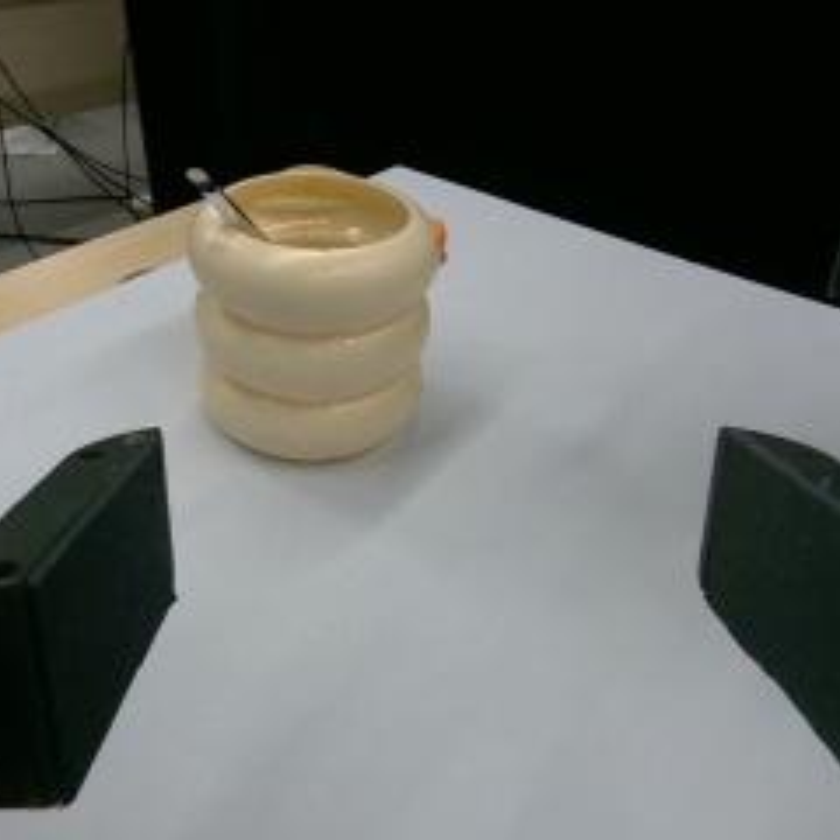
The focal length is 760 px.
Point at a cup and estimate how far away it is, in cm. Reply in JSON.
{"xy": [313, 316], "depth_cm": 28.1}
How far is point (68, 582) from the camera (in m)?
0.071
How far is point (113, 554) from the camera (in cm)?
8.0
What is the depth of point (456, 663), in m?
0.261
